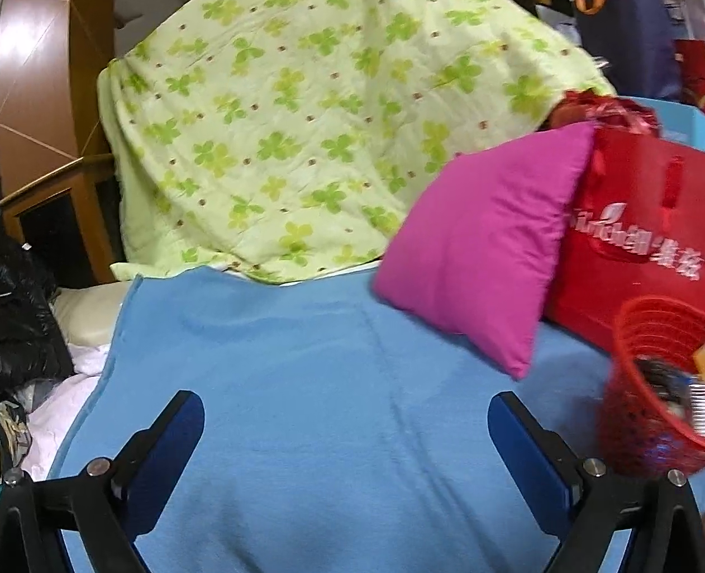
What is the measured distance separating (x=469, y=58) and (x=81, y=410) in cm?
105.9

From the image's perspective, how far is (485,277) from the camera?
17.56 inches

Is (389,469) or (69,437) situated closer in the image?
(389,469)

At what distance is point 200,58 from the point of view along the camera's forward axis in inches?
33.12

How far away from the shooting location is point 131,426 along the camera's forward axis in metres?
0.40

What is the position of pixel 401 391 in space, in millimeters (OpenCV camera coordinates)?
(63, 135, 425)

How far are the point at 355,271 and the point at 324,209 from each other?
0.23 m

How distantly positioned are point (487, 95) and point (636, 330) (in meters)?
0.59

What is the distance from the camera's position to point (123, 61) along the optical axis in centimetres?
78.6

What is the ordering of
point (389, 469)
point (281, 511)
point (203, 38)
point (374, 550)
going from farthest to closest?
point (203, 38)
point (389, 469)
point (281, 511)
point (374, 550)

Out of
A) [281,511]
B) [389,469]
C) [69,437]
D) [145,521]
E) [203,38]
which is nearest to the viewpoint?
[145,521]

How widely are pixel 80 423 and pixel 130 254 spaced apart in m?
0.73

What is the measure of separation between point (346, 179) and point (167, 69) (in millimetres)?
715

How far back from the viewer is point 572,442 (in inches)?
12.11

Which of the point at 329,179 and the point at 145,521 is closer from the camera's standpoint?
the point at 145,521

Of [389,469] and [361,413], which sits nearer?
[389,469]

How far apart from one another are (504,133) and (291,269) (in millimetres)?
629

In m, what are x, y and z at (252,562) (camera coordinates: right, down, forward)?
(-0.092, 0.257, 0.233)

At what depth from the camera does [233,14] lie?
810 mm

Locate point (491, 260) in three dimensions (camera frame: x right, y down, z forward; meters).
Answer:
(0.190, -0.037, 0.441)

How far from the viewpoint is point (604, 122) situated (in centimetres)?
40.4

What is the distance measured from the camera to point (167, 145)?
0.88 meters

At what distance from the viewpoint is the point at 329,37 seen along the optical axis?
88.3cm
